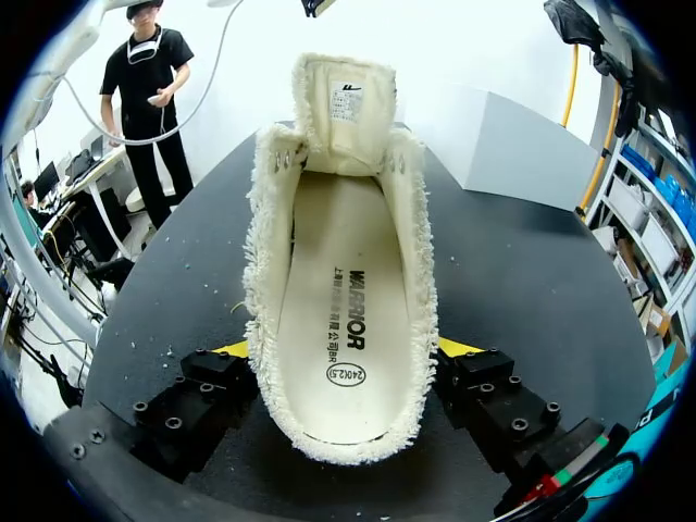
Comparing how far the printed cream insole @ column 343, row 315 and the spot at column 315, row 374 are from the camera, the farther is the printed cream insole @ column 343, row 315.
Of the spot at column 460, row 305 and the spot at column 388, row 419, nearest the camera position is the spot at column 388, row 419.
Comparing how far the spot at column 368, row 430 and the spot at column 467, row 199 are from the camera, the farther is the spot at column 467, row 199.
Along the camera's viewing axis, the spot at column 200, row 356 is 6.9 cm out.
The spot at column 420, row 276 sits 8.6 cm from the camera.
A string stretched from the printed cream insole @ column 343, row 315 to the spot at column 200, row 356 would measure 6.6 cm.
A string stretched from the spot at column 420, row 276 to the spot at column 315, row 374 would measure 5.8 cm.
